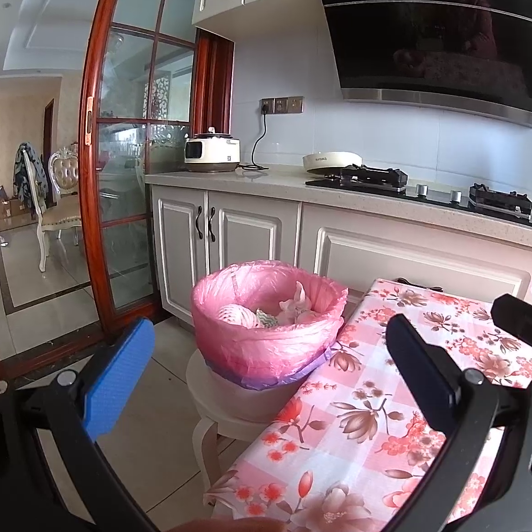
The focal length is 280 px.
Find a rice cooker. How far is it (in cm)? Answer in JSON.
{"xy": [209, 153], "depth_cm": 123.3}
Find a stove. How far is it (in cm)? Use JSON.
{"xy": [399, 187], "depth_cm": 81.3}
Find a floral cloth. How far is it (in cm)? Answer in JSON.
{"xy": [348, 448], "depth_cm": 23.9}
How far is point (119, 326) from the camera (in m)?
1.292
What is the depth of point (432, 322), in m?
0.477
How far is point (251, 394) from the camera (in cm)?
38.1
